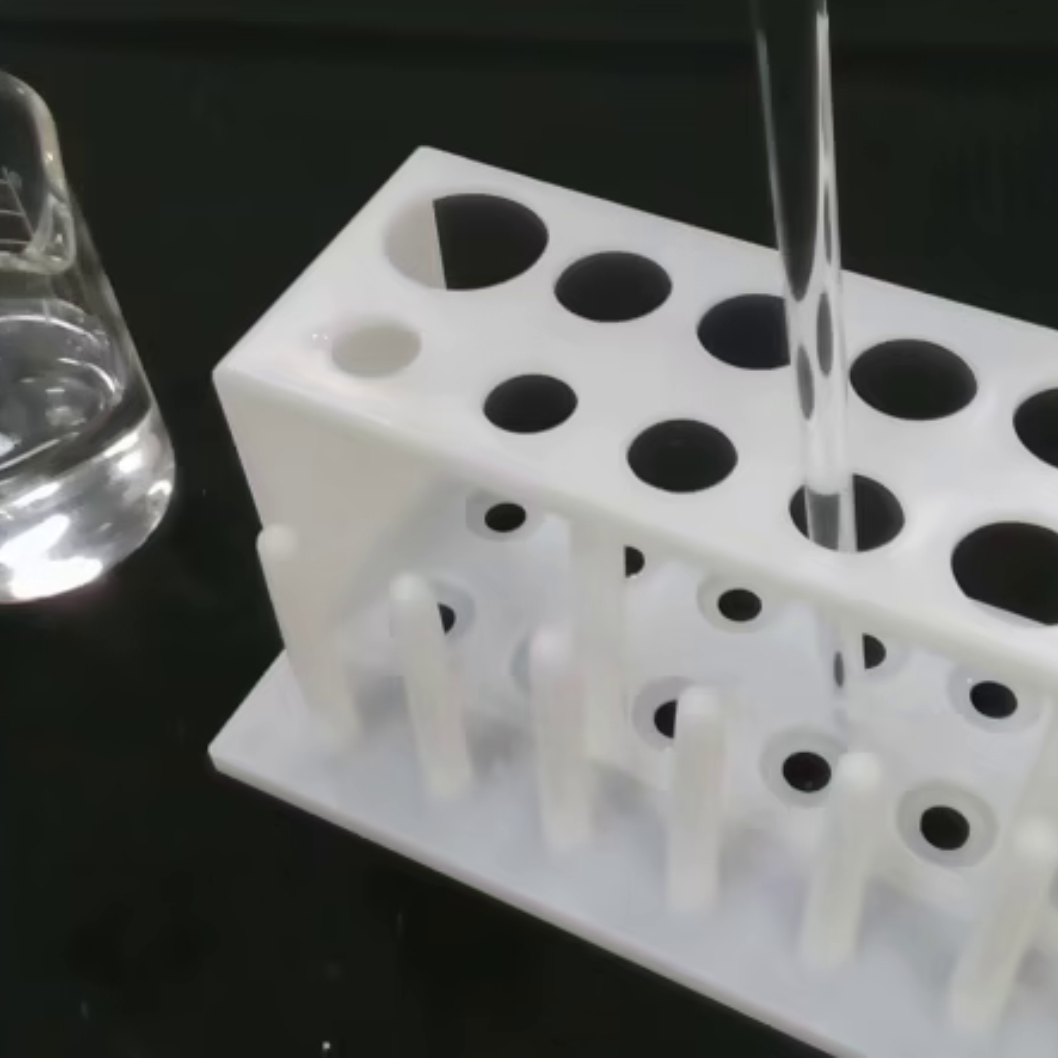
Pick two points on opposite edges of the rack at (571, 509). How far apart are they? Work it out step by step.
True size ≈ 13.1 cm
Edge pixels: (716, 997), (920, 295)
Size in pixels = √((920 − 716)² + (997 − 295)²) = 731 px
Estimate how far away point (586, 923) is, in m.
0.273
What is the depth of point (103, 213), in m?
0.415
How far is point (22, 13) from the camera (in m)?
0.481
